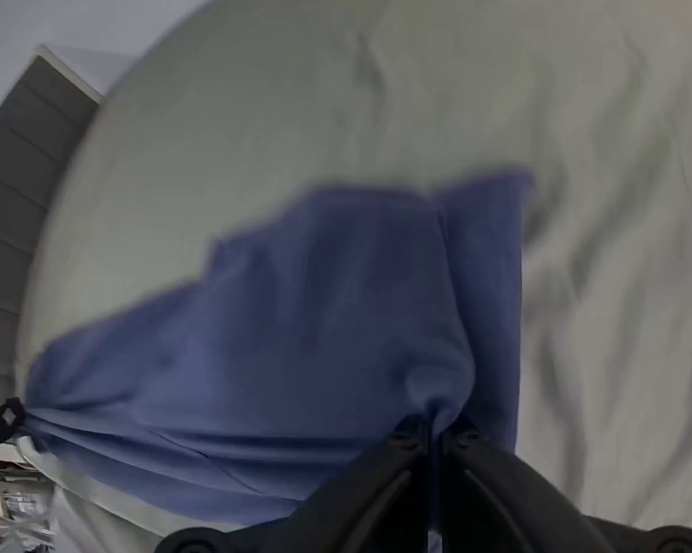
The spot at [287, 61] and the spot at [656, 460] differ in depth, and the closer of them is the spot at [656, 460].
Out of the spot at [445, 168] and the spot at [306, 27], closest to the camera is the spot at [445, 168].
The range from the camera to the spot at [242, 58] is 37.4 centimeters.
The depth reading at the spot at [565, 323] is 13.4 centimeters.
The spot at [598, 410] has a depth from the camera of 11.8 centimeters.
